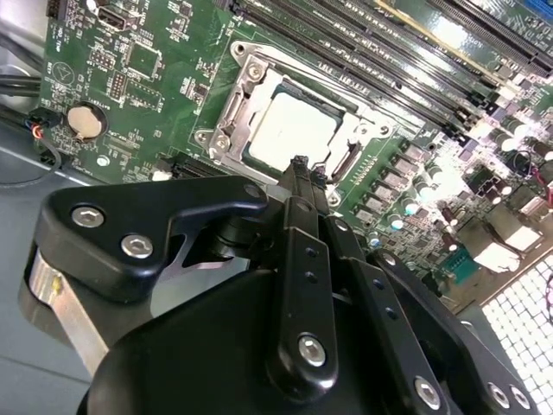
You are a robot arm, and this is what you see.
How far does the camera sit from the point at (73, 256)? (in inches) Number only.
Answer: 2.6
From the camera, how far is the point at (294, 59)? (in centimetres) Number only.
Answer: 18.1
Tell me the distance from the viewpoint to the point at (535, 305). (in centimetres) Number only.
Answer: 19.5
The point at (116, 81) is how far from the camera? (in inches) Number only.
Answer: 7.7
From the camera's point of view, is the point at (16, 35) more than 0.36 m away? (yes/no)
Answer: No.
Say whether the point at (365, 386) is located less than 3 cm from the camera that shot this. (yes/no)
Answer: No.
